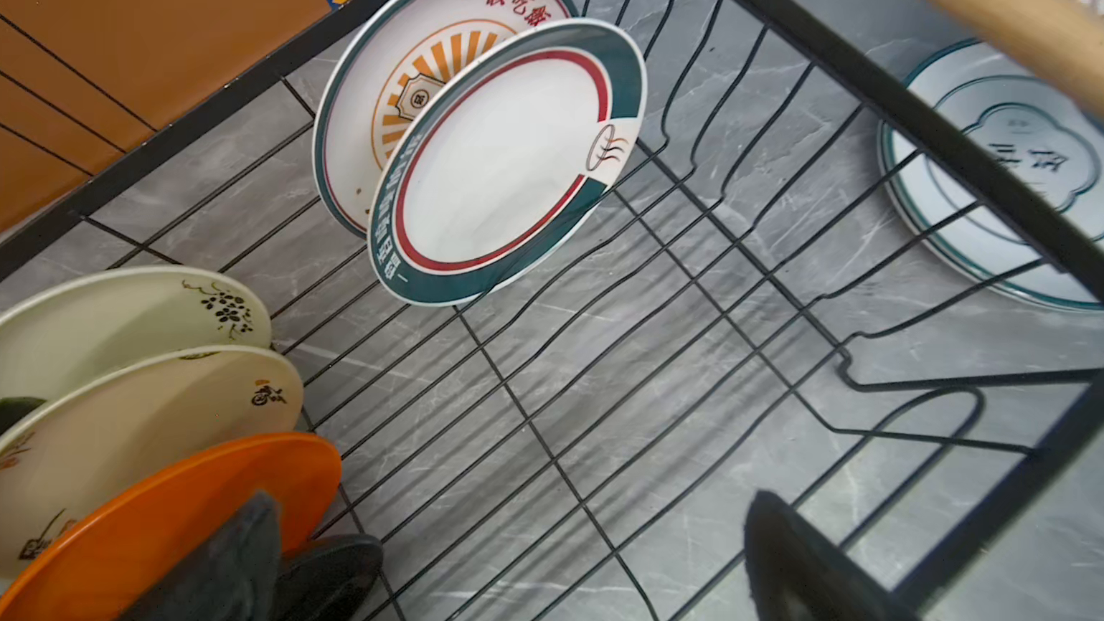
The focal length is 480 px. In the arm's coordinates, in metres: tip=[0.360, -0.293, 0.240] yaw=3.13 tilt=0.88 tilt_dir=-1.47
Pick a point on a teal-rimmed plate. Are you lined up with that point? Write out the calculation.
Teal-rimmed plate: at (508, 160)
Going straight down, the gripper lands at: (557, 488)
Error right in the picture ≈ -0.017 m
Error up in the picture ≈ 0.161 m
Picture right, in the arm's axes = (cos(yaw), sin(yaw)) = (cos(3.13), sin(3.13)) = (-1.000, 0.012)
Picture up, in the arm's axes = (-sin(yaw), cos(yaw)) = (-0.012, -1.000)
Move = error right * picture right + error up * picture up = -0.017 * (-1.000, 0.012) + 0.161 * (-0.012, -1.000) = (0.015, -0.161) m
Target = tip + move = (0.360, -0.293) + (0.015, -0.161) = (0.375, -0.454) m
Length of the move = sqrt(0.015^2 + (-0.161)^2) = 0.162 m
Lined up (within 0.02 m)? 0.162 >= 0.02, so no
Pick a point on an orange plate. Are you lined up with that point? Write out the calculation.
Orange plate: at (135, 537)
Going straight down, the gripper lands at: (557, 488)
Error right in the picture ≈ -0.172 m
Error up in the picture ≈ -0.014 m
Picture right, in the arm's axes = (cos(yaw), sin(yaw)) = (cos(3.13), sin(3.13)) = (-1.000, 0.012)
Picture up, in the arm's axes = (-sin(yaw), cos(yaw)) = (-0.012, -1.000)
Move = error right * picture right + error up * picture up = -0.172 * (-1.000, 0.012) + (-0.014) * (-0.012, -1.000) = (0.172, 0.012) m
Target = tip + move = (0.360, -0.293) + (0.172, 0.012) = (0.532, -0.281) m
Length of the move = sqrt(0.172^2 + 0.012^2) = 0.172 m
Lined up (within 0.02 m)? 0.172 >= 0.02, so no
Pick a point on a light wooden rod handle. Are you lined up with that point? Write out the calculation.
Light wooden rod handle: at (1001, 2)
Going straight down, the gripper lands at: (557, 488)
Error right in the picture ≈ 0.148 m
Error up in the picture ≈ 0.131 m
Picture right, in the arm's axes = (cos(yaw), sin(yaw)) = (cos(3.13), sin(3.13)) = (-1.000, 0.012)
Picture up, in the arm's axes = (-sin(yaw), cos(yaw)) = (-0.012, -1.000)
Move = error right * picture right + error up * picture up = 0.148 * (-1.000, 0.012) + 0.131 * (-0.012, -1.000) = (-0.150, -0.129) m
Target = tip + move = (0.360, -0.293) + (-0.150, -0.129) = (0.210, -0.422) m
Length of the move = sqrt((-0.150)^2 + (-0.129)^2) = 0.198 m
Lined up (within 0.02 m)? 0.198 >= 0.02, so no
